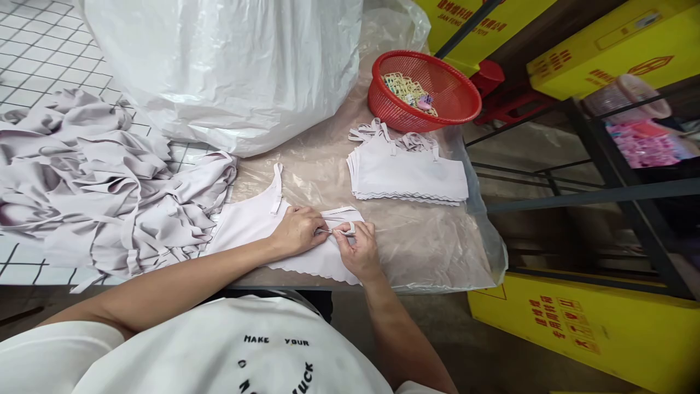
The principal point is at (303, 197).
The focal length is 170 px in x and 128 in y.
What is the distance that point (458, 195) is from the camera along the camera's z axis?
43.7 cm

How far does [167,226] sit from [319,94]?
36.9cm

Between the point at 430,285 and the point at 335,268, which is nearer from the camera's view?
the point at 335,268

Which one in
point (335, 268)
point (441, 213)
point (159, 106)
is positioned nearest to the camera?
point (159, 106)

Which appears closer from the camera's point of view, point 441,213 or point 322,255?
point 322,255

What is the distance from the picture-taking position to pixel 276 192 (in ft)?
1.148

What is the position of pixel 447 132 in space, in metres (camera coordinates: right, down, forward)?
(0.444, -0.264, 0.535)

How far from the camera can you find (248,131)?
28.4 centimetres

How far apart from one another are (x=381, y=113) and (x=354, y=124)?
81 millimetres

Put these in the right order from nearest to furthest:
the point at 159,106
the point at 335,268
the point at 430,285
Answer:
the point at 159,106 < the point at 335,268 < the point at 430,285

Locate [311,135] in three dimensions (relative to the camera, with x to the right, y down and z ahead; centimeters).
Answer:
(2.1, -19.1, 40.3)

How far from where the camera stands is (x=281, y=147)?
377 millimetres

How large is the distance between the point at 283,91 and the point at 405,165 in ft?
1.085

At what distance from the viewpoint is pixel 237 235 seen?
306 mm

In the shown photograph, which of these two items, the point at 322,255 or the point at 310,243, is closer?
the point at 310,243

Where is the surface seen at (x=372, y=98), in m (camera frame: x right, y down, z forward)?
(0.188, -0.352, 0.467)

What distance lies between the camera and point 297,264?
12.34 inches

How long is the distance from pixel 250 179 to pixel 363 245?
0.265m

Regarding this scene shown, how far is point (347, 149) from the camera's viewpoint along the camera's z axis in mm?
437

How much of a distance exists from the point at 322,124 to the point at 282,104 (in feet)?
0.562

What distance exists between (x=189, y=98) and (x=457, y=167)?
592mm

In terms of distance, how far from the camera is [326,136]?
41.7cm

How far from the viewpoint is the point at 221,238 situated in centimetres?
29.7
